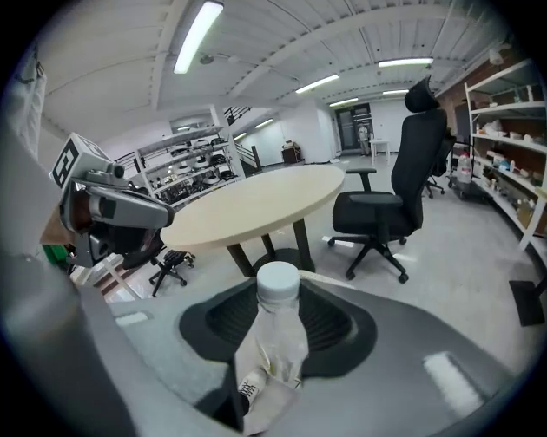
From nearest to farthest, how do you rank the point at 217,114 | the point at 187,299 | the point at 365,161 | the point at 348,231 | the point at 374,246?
the point at 348,231, the point at 374,246, the point at 187,299, the point at 217,114, the point at 365,161

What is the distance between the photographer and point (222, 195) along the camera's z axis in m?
0.681

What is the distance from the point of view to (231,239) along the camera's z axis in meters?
0.275

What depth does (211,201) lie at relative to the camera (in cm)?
62.6

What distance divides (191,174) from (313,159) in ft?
15.002

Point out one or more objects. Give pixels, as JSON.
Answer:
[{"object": "crushed plastic bottle", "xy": [273, 336]}]

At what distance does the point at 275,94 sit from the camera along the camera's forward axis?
3.122m

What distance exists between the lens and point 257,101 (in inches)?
122.37

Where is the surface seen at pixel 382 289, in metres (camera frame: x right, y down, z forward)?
(0.672, 0.446, 0.611)

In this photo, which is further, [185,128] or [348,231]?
[185,128]

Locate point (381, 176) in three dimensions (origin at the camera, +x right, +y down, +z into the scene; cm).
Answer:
(234.4, -91.5, 227.4)

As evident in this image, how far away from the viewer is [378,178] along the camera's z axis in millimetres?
2241

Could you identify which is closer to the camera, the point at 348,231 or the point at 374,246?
the point at 348,231

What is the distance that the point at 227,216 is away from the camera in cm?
37.2

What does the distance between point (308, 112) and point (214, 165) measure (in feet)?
13.819

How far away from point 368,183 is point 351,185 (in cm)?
163.5

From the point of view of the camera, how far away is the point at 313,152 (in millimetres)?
4849

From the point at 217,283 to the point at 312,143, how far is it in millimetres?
5481
